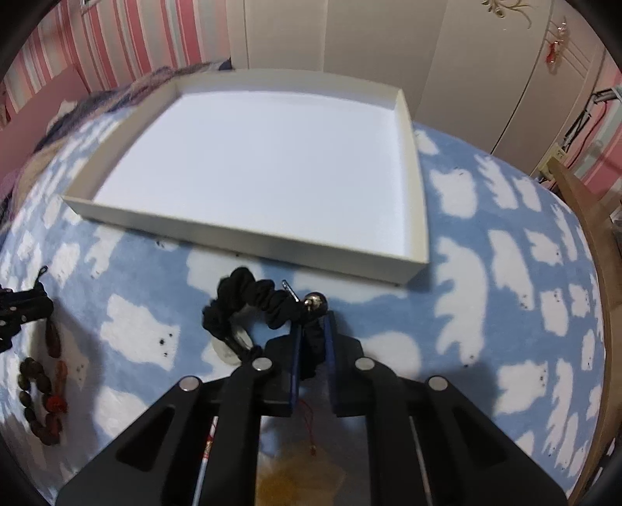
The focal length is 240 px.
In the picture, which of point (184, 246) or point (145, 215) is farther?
point (184, 246)

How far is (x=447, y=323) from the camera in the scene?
13.9 cm

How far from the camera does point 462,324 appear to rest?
138mm

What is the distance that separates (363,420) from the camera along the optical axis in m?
0.113

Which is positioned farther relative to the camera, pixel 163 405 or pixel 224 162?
pixel 224 162

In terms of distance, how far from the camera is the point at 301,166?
0.195m

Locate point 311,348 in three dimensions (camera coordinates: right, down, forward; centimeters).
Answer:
(0.0, 4.2, 10.3)

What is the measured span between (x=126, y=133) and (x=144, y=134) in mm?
26

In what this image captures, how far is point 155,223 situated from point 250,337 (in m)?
0.102

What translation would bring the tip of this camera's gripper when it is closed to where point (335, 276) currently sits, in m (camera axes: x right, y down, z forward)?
(0.014, -0.023, 0.023)

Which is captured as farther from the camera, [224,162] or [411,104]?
[411,104]

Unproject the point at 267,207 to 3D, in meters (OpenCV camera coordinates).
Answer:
(-0.033, -0.036, 0.175)

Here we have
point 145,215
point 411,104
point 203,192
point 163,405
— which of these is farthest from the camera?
point 411,104

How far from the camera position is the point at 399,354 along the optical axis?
131 mm

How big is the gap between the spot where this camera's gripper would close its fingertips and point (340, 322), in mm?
20

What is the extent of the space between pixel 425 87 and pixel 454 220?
852 millimetres

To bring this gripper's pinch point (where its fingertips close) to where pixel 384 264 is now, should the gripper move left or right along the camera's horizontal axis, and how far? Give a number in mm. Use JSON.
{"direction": "right", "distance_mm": 39}

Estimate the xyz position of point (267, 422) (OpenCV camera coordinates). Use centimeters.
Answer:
(-2.5, 9.5, 11.0)

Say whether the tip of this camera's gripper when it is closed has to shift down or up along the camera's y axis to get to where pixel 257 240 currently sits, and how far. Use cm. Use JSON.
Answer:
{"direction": "up", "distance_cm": 4.5}

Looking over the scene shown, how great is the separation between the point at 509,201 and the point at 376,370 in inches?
9.97

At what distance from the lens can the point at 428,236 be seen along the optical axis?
0.169 meters

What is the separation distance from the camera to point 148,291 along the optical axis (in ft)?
0.462

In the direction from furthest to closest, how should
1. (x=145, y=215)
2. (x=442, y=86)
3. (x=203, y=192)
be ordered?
(x=442, y=86), (x=203, y=192), (x=145, y=215)

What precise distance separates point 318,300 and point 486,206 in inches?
7.72

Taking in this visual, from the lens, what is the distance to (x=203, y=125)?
224 millimetres

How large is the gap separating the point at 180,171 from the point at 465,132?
106.7 cm

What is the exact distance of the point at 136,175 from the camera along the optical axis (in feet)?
0.627
